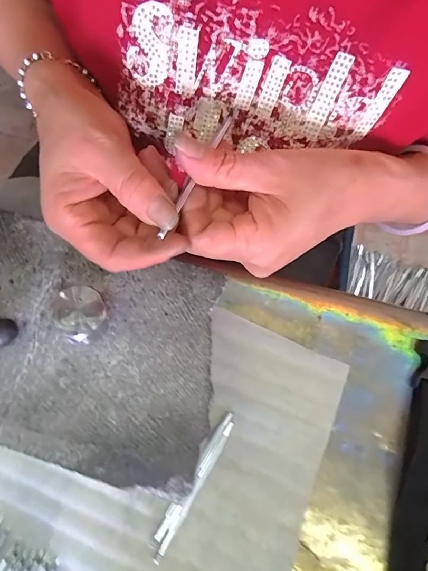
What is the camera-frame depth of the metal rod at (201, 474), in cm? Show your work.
Edges: (231, 412), (153, 555)
True span across the view ~ 11.7 cm
Span in the image = sqrt((231 - 153)**2 + (555 - 412)**2) = 163 px
Focal length ~ 350 px
Distance from the camera = focal length * true span / span in the image = 350 * 11.7 / 163 = 25.1 cm
